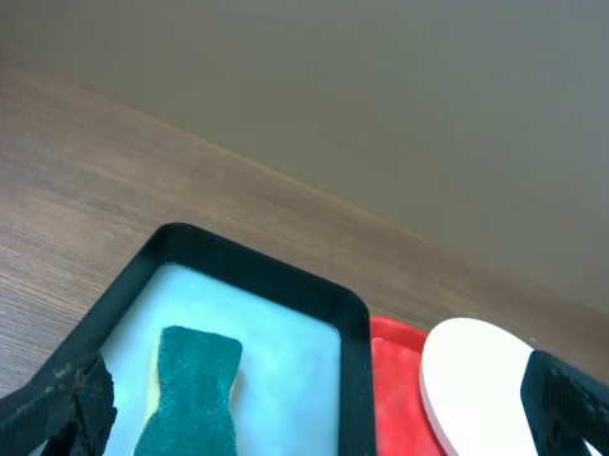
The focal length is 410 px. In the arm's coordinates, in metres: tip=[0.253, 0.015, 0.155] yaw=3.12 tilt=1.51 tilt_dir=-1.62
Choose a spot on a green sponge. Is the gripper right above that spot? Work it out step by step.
Green sponge: pixel (188, 426)
Going straight down, the gripper lands: below the image
Error right in the image: about -0.012 m
Error up in the image: about 0.073 m
Image right, in the arm's axes = (cos(yaw), sin(yaw)) = (cos(3.12), sin(3.12)) = (-1.000, 0.022)
Image up, in the arm's axes = (-sin(yaw), cos(yaw)) = (-0.022, -1.000)
Move = error right * image right + error up * image up = -0.012 * (-1.000, 0.022) + 0.073 * (-0.022, -1.000) = (0.010, -0.073) m
Target = tip + move = (0.253, 0.015) + (0.010, -0.073) = (0.263, -0.058) m
Length of the move = sqrt(0.010^2 + (-0.073)^2) = 0.074 m
Lined up (within 0.02 m)? 0.074 >= 0.02, so no
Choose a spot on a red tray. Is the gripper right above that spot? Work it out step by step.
Red tray: pixel (406, 437)
Going straight down, the gripper lands: below the image
Error right in the image: about 0.150 m
Error up in the image: about 0.124 m
Image right, in the arm's axes = (cos(yaw), sin(yaw)) = (cos(3.12), sin(3.12)) = (-1.000, 0.022)
Image up, in the arm's axes = (-sin(yaw), cos(yaw)) = (-0.022, -1.000)
Move = error right * image right + error up * image up = 0.150 * (-1.000, 0.022) + 0.124 * (-0.022, -1.000) = (-0.153, -0.121) m
Target = tip + move = (0.253, 0.015) + (-0.153, -0.121) = (0.100, -0.106) m
Length of the move = sqrt((-0.153)^2 + (-0.121)^2) = 0.195 m
Lined up (within 0.02 m)? 0.195 >= 0.02, so no
